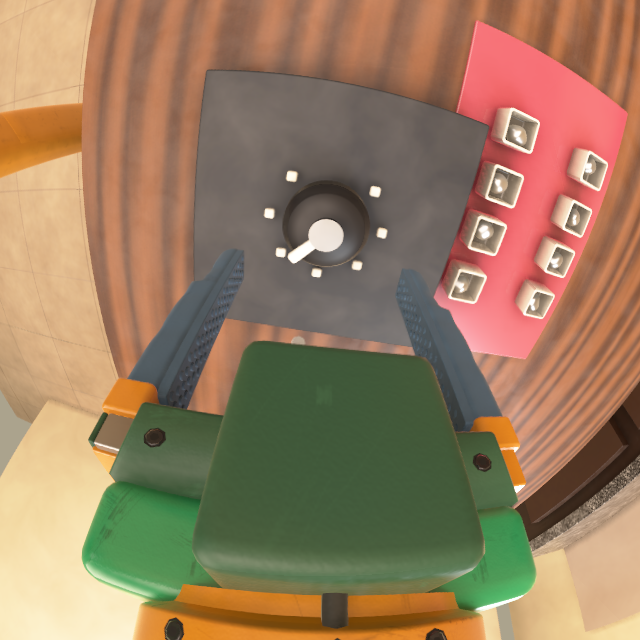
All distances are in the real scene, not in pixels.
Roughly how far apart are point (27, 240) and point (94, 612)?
75.92 inches

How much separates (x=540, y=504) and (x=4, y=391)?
3938 millimetres

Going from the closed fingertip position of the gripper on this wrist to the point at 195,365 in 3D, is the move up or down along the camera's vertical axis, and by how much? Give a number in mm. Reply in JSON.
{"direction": "down", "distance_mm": 39}

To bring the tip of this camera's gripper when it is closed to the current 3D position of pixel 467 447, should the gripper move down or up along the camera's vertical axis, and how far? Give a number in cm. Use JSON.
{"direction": "down", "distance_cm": 5.2}

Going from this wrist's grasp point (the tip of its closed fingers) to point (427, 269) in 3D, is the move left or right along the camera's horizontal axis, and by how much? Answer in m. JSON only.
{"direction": "right", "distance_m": 0.092}

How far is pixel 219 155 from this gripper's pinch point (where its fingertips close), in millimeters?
139

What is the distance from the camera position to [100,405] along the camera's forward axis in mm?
1823

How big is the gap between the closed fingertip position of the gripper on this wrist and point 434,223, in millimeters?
134

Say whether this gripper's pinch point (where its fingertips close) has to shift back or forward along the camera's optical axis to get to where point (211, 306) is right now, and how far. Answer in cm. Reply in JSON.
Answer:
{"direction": "back", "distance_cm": 5.2}

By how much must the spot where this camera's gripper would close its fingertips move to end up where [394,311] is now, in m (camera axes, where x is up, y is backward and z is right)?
(-0.017, -0.129, 0.068)

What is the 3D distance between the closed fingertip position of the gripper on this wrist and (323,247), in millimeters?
64

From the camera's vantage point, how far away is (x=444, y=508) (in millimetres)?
30

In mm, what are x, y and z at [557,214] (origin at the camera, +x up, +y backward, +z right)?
(109, -263, 245)

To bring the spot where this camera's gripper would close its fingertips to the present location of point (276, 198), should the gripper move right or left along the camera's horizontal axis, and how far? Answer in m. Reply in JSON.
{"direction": "left", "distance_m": 0.035}

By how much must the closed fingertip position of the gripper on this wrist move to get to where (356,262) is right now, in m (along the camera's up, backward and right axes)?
(0.023, -0.098, 0.029)

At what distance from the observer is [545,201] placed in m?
0.267

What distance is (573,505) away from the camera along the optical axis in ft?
3.091

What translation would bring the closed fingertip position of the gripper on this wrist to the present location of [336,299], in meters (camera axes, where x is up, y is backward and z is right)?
(-0.006, -0.123, 0.014)

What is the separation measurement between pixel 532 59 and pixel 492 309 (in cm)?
27.7

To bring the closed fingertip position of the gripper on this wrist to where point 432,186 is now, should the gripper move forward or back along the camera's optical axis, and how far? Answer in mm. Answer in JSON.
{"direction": "forward", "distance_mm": 63}
